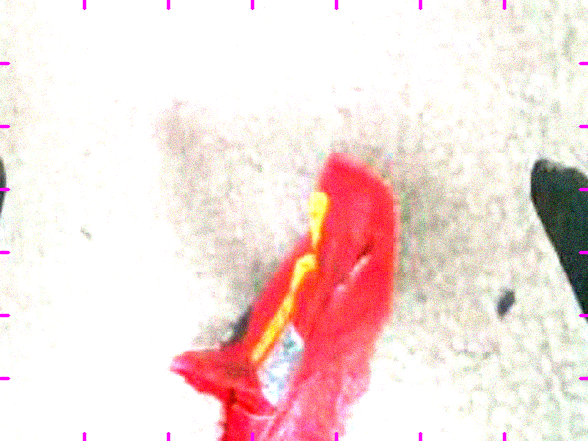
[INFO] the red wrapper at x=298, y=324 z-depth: 0.155 meters
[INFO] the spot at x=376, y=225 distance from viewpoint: 0.157 meters
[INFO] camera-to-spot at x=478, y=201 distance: 0.171 meters
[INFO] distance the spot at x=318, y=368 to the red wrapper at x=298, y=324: 0.011 meters
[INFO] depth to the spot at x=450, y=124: 0.172 meters
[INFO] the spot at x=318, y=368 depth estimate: 0.158 meters
